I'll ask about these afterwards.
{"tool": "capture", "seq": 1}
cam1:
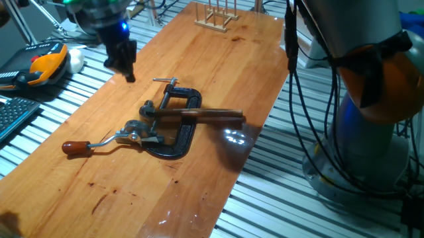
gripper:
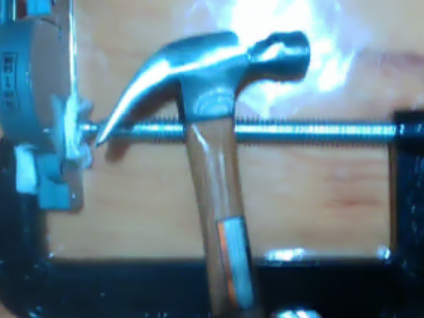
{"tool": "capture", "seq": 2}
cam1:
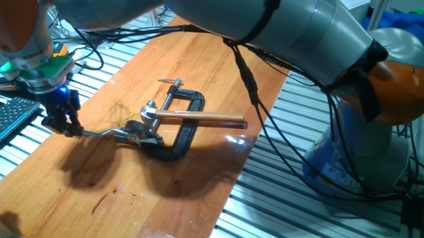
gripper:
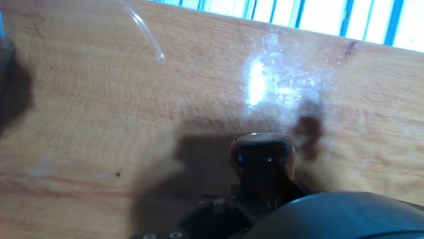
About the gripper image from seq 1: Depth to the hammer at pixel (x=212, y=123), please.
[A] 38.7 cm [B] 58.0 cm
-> A
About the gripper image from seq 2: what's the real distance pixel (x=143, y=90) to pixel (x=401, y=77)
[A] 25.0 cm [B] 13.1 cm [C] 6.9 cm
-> A
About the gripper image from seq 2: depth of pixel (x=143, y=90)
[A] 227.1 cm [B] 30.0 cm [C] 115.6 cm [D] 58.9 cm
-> B
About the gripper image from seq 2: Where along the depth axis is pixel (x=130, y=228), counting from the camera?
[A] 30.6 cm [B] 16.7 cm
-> A
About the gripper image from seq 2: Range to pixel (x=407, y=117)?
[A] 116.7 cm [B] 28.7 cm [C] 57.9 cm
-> B
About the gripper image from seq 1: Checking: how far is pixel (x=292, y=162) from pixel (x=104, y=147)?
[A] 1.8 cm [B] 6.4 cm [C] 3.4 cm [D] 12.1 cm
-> D
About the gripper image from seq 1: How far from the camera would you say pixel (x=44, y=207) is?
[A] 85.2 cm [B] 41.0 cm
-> B
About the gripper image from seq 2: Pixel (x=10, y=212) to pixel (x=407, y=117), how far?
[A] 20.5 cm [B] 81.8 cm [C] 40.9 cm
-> C
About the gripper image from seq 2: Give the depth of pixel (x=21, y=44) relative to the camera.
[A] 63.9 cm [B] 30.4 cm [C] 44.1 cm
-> B
